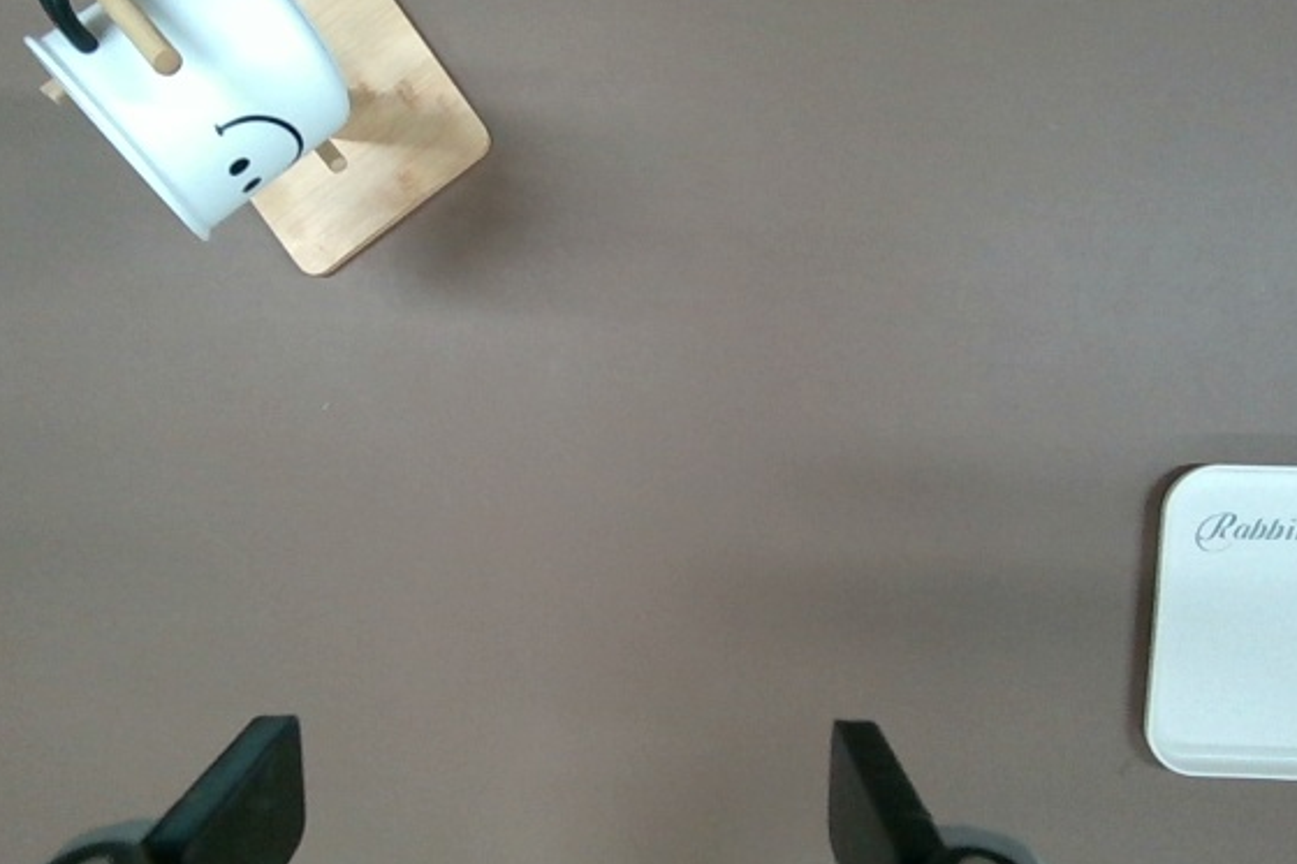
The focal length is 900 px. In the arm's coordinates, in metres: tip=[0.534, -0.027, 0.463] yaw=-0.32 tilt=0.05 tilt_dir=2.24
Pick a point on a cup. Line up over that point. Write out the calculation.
Cup: at (253, 100)
Spot straight below the gripper: (639, 477)
Offset right in the image ≈ -0.139 m
Offset up in the image ≈ 0.180 m
Image right, in the arm's axes = (cos(yaw), sin(yaw)) = (cos(-0.32), sin(-0.32)) = (0.949, -0.315)
Image up, in the arm's axes = (-sin(yaw), cos(yaw)) = (0.315, 0.949)
Move = offset right × image right + offset up × image up = -0.139 × (0.949, -0.315) + 0.180 × (0.315, 0.949) = (-0.075, 0.215) m
Goal = tip + move = (0.534, -0.027) + (-0.075, 0.215) = (0.459, 0.188) m
Distance to move = √((-0.075)² + 0.215²) = 0.228 m
Already lined up (within 0.02 m)? 0.228 ≥ 0.02, so no
